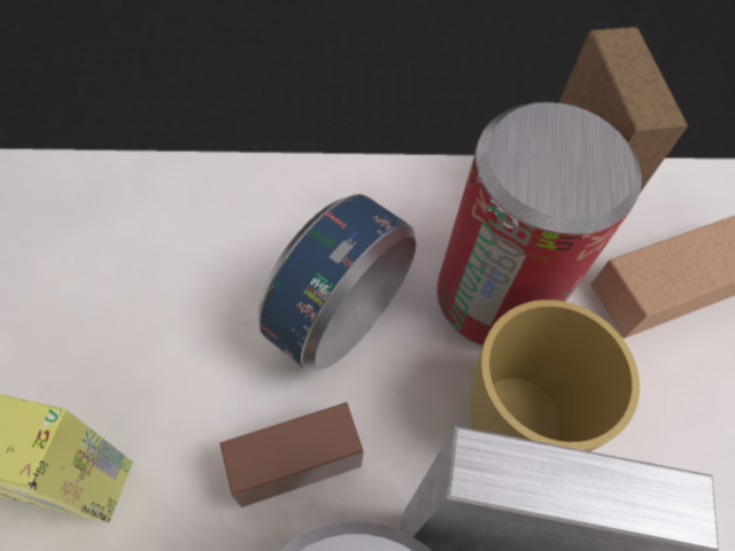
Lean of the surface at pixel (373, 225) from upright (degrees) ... 68
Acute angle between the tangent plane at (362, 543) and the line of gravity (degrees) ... 90
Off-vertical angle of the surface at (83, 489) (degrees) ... 0
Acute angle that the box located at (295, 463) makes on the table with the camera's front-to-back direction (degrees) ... 67
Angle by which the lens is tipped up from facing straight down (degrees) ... 29
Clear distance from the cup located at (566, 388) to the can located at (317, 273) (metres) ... 0.06
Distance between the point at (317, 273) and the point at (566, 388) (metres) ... 0.14
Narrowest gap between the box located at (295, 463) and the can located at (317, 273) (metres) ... 0.02
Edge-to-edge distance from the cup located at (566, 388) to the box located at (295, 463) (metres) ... 0.05
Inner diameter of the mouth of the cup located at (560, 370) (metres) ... 0.06
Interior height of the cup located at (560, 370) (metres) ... 0.07
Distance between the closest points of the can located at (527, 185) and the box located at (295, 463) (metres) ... 0.08
